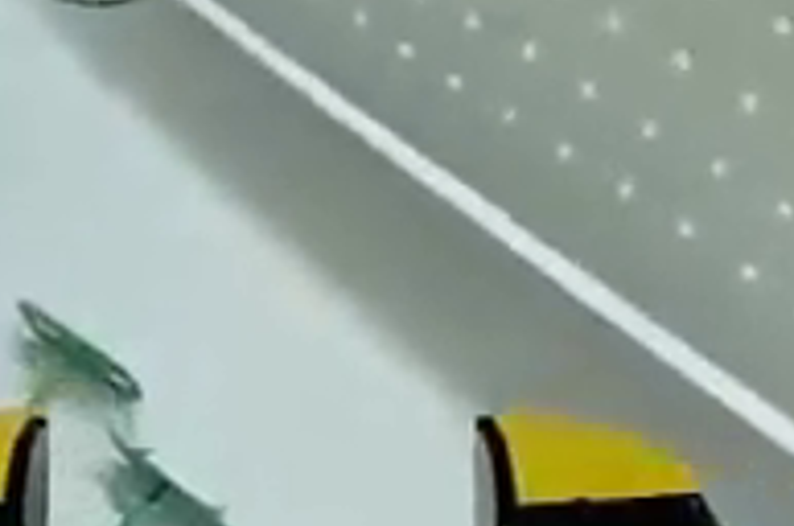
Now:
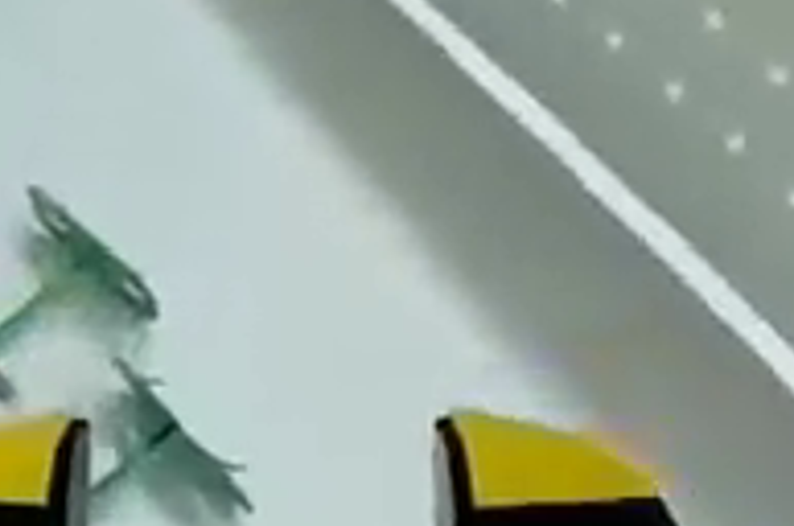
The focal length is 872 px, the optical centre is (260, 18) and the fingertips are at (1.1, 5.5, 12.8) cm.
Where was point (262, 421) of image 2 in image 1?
[243, 468]
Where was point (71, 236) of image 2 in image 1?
[62, 340]
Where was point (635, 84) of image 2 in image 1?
[529, 150]
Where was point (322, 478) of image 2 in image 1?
[307, 520]
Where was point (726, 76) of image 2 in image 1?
[611, 135]
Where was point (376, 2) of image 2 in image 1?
[301, 105]
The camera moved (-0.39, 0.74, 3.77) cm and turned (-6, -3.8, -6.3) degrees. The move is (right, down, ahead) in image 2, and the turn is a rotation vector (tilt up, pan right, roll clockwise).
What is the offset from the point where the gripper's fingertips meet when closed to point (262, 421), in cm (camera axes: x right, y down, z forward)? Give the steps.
Match in image 1: (243, 468)
Lens distortion: too large to triangulate
Estimated depth ≈ 18.6 cm
Right of the camera ≈ 0.0 cm
Down from the camera ≈ 9.3 cm
From the fingertips = (right, down, depth) - fingertips = (0.0, 9.3, 18.6) - (1.1, 5.5, 12.8) = (-1.1, 3.8, 5.8) cm
Would the fingertips close on that exact spot? no
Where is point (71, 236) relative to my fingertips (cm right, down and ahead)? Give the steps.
Match in image 1: (62, 340)
Lens distortion: too large to triangulate
Estimated depth ≈ 20.4 cm
Right of the camera ≈ -4.6 cm
Down from the camera ≈ 5.3 cm
From the fingertips = (right, down, depth) - fingertips = (-4.6, 5.3, 20.4) - (1.1, 5.5, 12.8) = (-5.7, -0.2, 7.6) cm
Would the fingertips close on that exact spot? no
